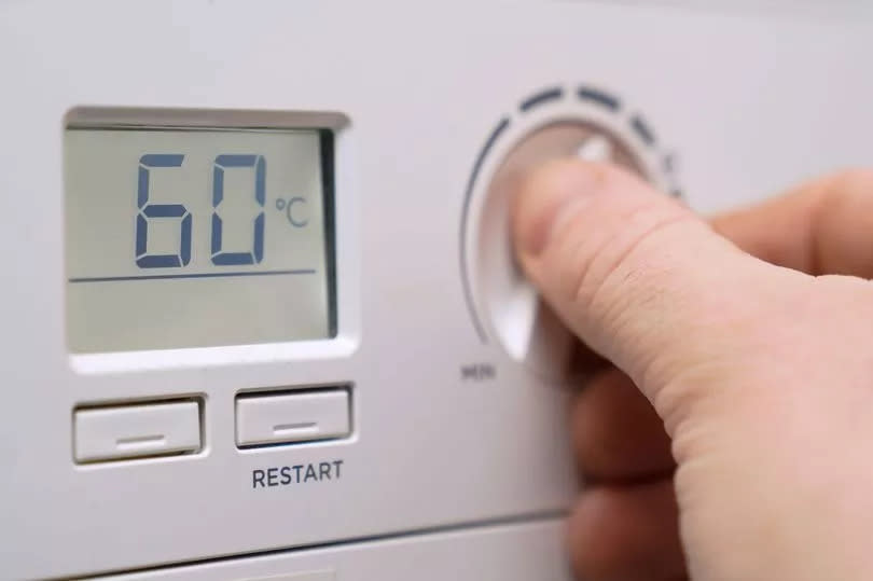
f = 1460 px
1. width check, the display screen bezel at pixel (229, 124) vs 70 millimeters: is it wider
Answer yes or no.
no
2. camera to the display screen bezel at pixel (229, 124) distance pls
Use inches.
about 9.5 inches
